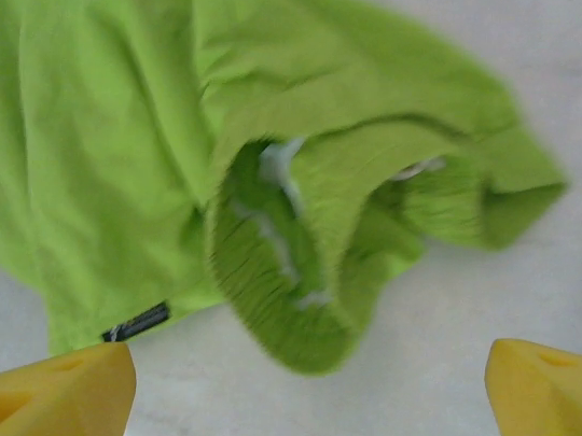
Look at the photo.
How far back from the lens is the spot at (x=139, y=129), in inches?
10 in
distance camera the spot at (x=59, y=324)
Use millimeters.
247 mm
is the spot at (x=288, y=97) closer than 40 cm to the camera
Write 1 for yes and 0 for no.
1
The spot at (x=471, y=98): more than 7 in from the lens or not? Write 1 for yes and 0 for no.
1
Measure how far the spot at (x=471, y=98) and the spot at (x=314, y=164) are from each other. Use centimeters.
14 cm
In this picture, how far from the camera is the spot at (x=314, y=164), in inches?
8 in
